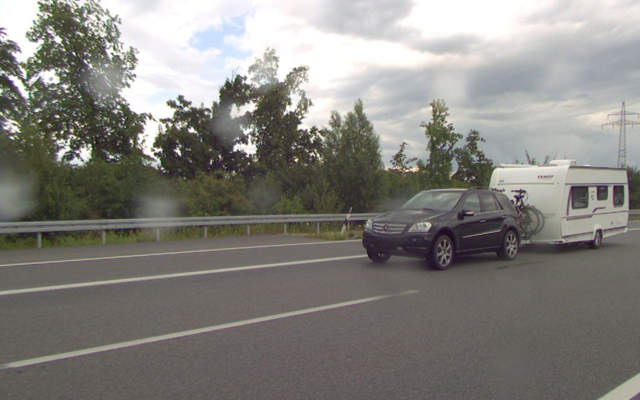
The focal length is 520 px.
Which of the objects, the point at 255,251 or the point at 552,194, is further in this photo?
the point at 552,194

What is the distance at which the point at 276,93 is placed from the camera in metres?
36.0

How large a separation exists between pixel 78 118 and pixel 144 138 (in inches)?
260

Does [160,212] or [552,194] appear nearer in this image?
[552,194]

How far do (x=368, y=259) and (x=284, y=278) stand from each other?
11.1 ft

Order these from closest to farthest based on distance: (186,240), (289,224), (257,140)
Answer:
(186,240) → (289,224) → (257,140)

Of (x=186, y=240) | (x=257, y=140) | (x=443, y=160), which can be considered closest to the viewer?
(x=186, y=240)

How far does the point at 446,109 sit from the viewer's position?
4781 cm

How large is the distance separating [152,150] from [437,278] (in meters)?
22.3

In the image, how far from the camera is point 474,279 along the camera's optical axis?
9.61 meters

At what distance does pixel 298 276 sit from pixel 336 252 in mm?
4349

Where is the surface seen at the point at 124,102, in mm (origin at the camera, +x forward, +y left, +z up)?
(28512, 10891, 5214)

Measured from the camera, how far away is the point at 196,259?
11800mm

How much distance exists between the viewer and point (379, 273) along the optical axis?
33.9 feet

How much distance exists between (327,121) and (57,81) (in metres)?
16.4

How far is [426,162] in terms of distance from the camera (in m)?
49.1

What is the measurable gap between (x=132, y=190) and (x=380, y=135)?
13.8 m

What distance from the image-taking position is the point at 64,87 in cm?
3093

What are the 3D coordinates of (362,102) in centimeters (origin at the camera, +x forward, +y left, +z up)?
(2872, -228, 515)

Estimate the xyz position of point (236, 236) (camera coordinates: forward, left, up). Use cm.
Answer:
(1957, 316, -132)

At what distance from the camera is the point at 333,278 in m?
9.58

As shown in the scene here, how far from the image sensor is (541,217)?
15202mm

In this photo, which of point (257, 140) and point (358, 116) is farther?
point (257, 140)
